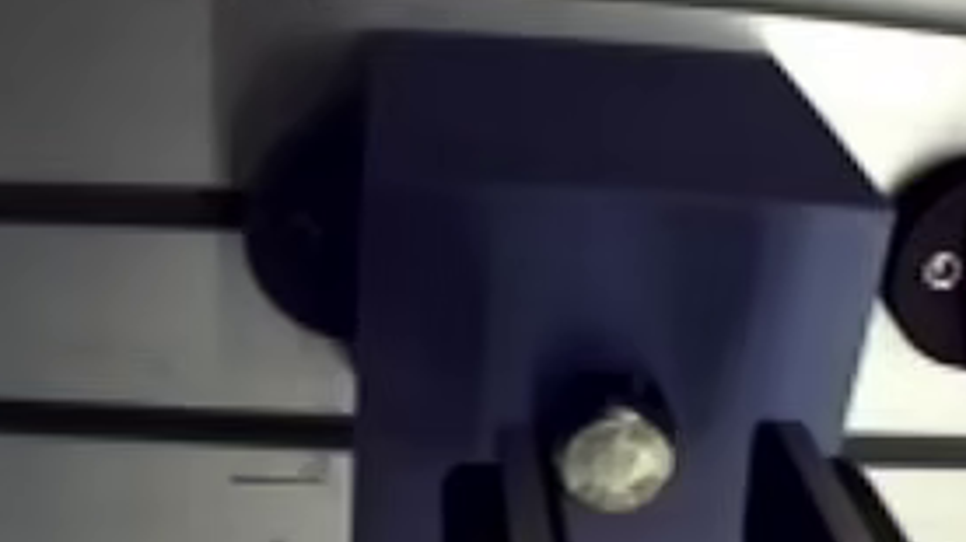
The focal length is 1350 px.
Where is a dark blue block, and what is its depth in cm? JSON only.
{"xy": [624, 215], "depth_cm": 18.0}
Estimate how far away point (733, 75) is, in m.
0.225
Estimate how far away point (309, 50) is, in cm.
24.0
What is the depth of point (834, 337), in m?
0.190
